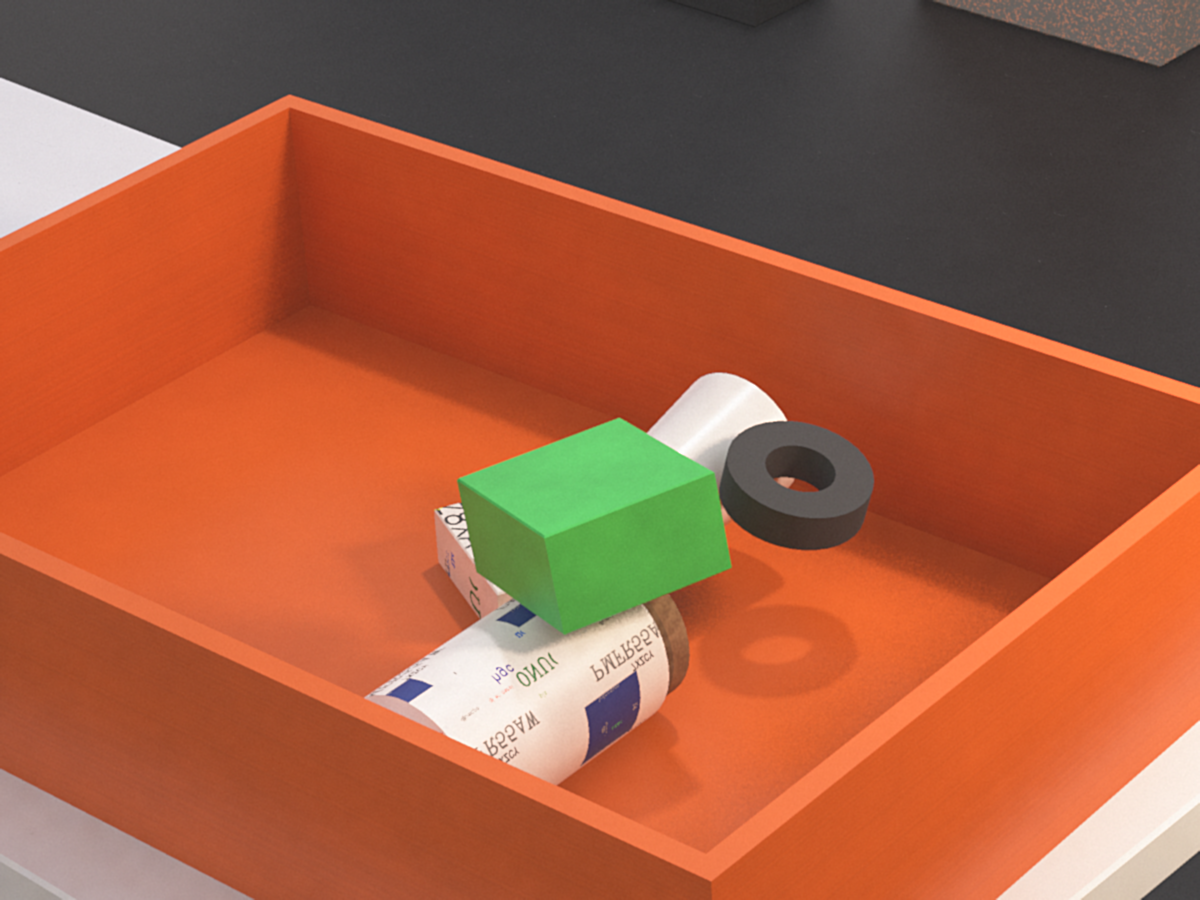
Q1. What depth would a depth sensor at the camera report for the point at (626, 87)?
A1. 3.83 m from the camera.

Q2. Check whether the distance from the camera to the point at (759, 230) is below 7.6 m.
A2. Yes.

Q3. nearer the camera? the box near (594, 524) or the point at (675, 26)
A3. The box near (594, 524) is closer.

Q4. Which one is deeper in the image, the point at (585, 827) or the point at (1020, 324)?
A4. The point at (1020, 324) is farther.

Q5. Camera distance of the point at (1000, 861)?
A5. Roughly 1.38 m from the viewpoint.

